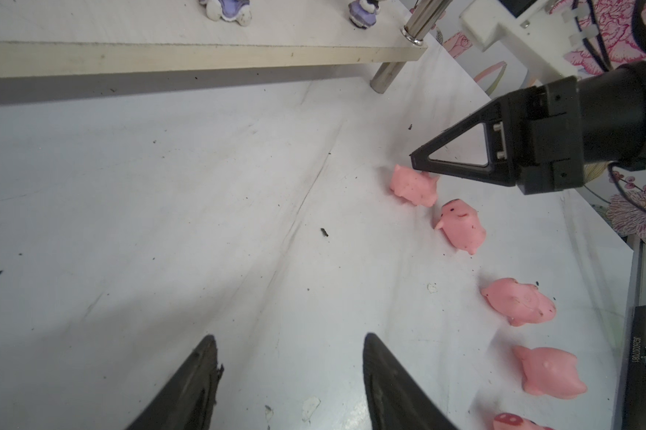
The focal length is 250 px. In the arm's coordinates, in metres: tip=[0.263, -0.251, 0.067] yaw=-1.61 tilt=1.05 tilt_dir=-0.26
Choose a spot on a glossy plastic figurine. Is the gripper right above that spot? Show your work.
Glossy plastic figurine: pixel (548, 363)
Where the gripper would land: (252, 357)
Offset right in the image: about 0.214 m
Offset up in the image: about -0.005 m
Image right, in the arm's axes = (cos(yaw), sin(yaw)) = (cos(-1.61), sin(-1.61)) = (-0.039, -0.999)
Image up, in the arm's axes = (-sin(yaw), cos(yaw)) = (0.999, -0.039)
Move = offset right * image right + offset up * image up = 0.214 * (-0.039, -0.999) + (-0.005) * (0.999, -0.039) = (-0.013, -0.214) m
Goal = tip + move = (0.263, -0.251) + (-0.013, -0.214) = (0.250, -0.465) m
Distance to move = sqrt((-0.013)^2 + (-0.214)^2) = 0.214 m
Lined up (within 0.02 m)? 0.214 >= 0.02, so no
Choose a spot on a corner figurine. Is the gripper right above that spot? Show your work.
Corner figurine: pixel (232, 12)
Where the gripper would land: (252, 357)
Offset right in the image: about -0.043 m
Offset up in the image: about 0.182 m
Image right, in the arm's axes = (cos(yaw), sin(yaw)) = (cos(-1.61), sin(-1.61)) = (-0.039, -0.999)
Image up, in the arm's axes = (-sin(yaw), cos(yaw)) = (0.999, -0.039)
Move = offset right * image right + offset up * image up = -0.043 * (-0.039, -0.999) + 0.182 * (0.999, -0.039) = (0.183, 0.036) m
Goal = tip + move = (0.263, -0.251) + (0.183, 0.036) = (0.446, -0.215) m
Distance to move = sqrt(0.183^2 + 0.036^2) = 0.187 m
Lined up (within 0.02 m)? 0.187 >= 0.02, so no
